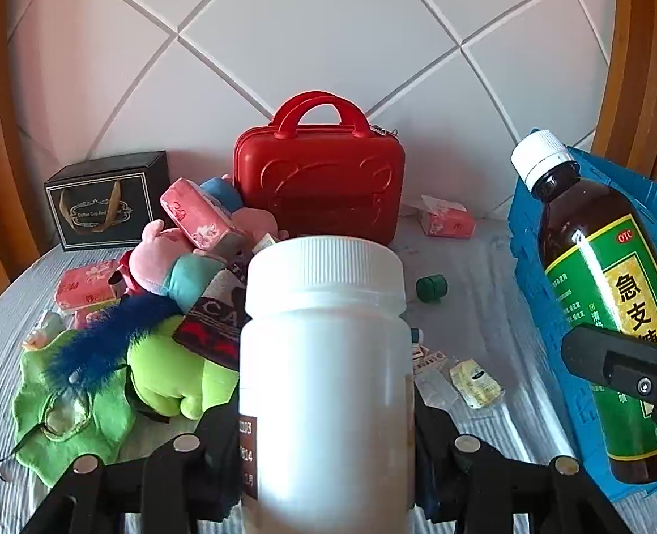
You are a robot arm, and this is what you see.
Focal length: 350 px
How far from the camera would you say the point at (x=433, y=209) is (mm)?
Somewhere near 733 mm.
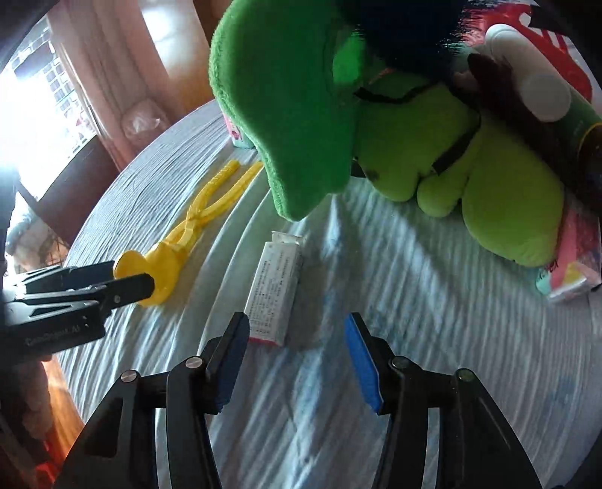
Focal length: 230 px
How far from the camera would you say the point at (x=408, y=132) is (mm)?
Somewhere near 124 mm.
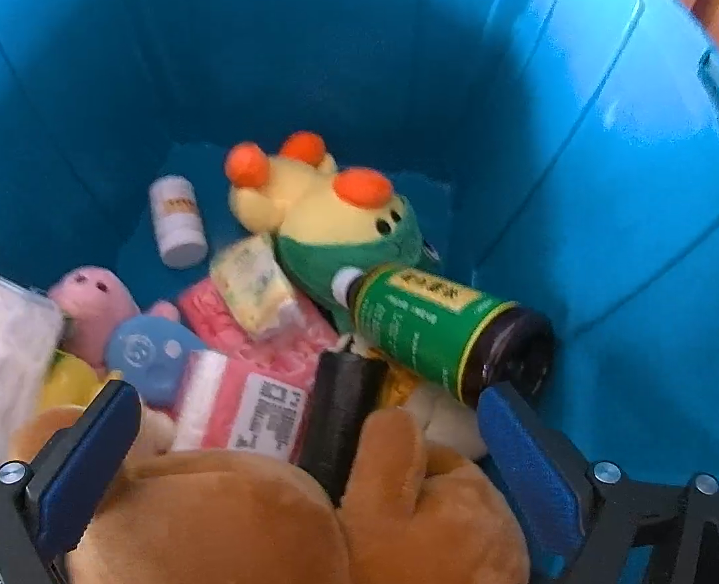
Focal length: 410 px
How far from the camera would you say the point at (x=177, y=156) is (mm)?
Somewhere near 408 mm.
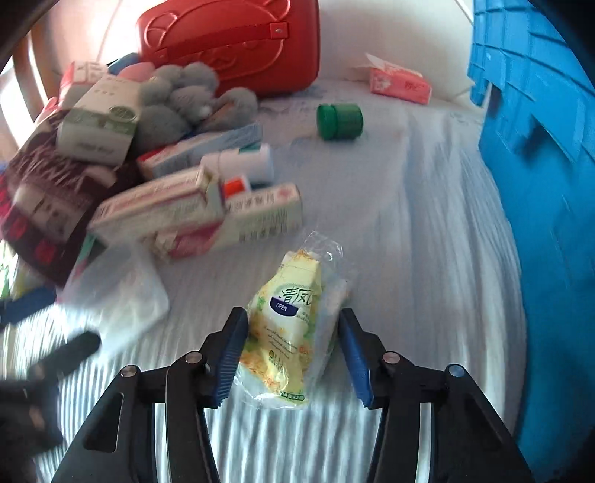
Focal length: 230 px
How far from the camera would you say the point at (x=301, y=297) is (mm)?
Somewhere near 103 mm.
